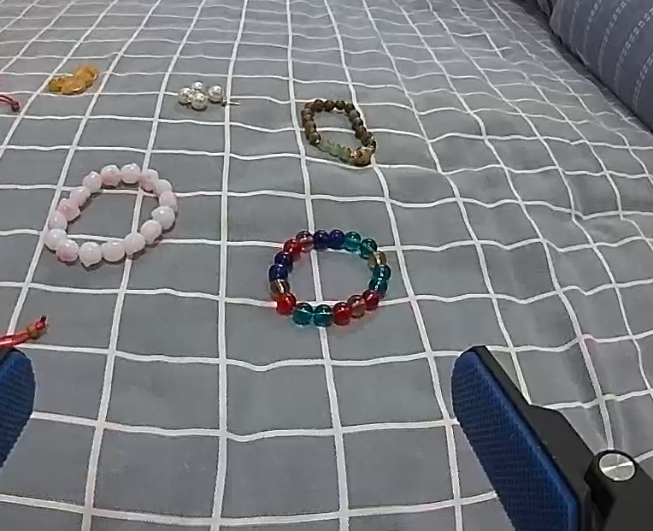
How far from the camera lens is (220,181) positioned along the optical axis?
30.2 centimetres

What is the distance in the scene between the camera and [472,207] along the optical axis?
326 millimetres

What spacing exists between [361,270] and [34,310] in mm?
167

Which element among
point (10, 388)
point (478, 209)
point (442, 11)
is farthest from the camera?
point (442, 11)

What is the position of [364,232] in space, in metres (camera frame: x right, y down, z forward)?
(0.022, -0.019, 0.298)

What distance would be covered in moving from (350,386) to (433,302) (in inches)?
2.78

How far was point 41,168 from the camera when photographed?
0.280 m

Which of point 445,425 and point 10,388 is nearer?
point 10,388

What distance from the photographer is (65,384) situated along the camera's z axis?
0.197m

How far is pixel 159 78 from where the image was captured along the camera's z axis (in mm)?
374

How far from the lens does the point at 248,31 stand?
47.9 centimetres

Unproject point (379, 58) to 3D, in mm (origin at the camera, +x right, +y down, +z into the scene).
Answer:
(54, -192, 467)

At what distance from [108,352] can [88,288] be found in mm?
39

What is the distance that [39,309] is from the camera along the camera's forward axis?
21.9 cm

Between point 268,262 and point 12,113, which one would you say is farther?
point 12,113

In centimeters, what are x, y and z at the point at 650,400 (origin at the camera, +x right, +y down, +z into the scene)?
(18.1, 7.8, 24.5)

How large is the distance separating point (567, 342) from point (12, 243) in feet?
0.988

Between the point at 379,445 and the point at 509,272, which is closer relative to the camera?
the point at 379,445

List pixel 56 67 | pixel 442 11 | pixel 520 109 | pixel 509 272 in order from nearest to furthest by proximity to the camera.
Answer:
pixel 509 272, pixel 56 67, pixel 520 109, pixel 442 11

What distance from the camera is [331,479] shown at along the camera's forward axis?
0.639ft

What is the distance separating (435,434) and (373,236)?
12.3 centimetres

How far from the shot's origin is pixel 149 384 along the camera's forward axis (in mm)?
208

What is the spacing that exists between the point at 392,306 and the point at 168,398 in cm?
12.0
